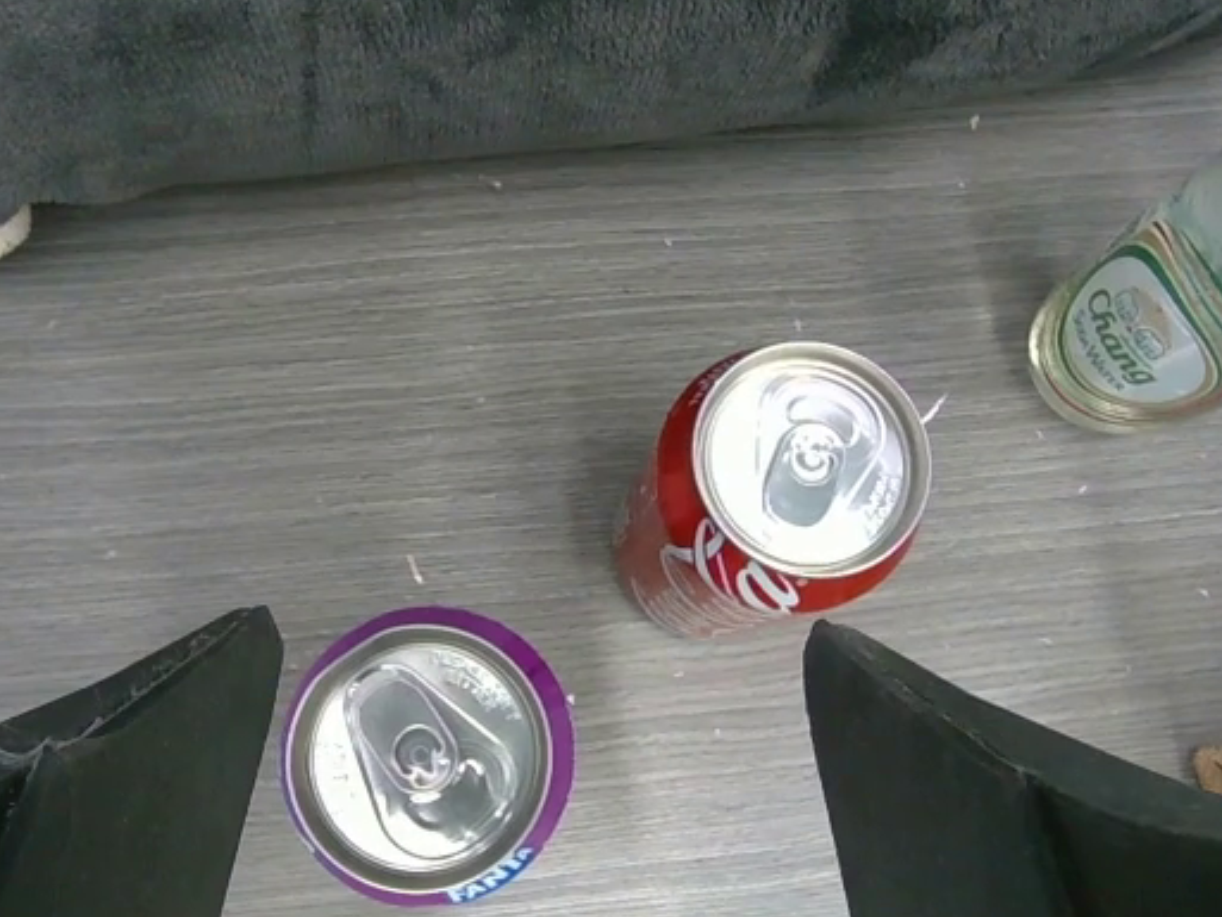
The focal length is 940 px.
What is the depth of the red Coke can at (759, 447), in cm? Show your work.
Physical size: about 5.9 cm
Edge pixels: (738, 356), (798, 613)
Apparent size = sqrt((798 - 738)^2 + (613 - 356)^2) = 264 px
Distance from the camera = focal length * physical size / apparent size = 940 * 5.9 / 264 = 21.0 cm
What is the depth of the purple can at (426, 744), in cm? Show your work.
Physical size: about 6.0 cm
Edge pixels: (426, 608), (426, 903)
Apparent size = 903 - 608 = 295 px
Distance from the camera = focal length * physical size / apparent size = 940 * 6.0 / 295 = 19.1 cm
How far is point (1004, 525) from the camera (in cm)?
32.4
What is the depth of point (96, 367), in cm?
31.9
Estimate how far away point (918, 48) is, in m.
0.244
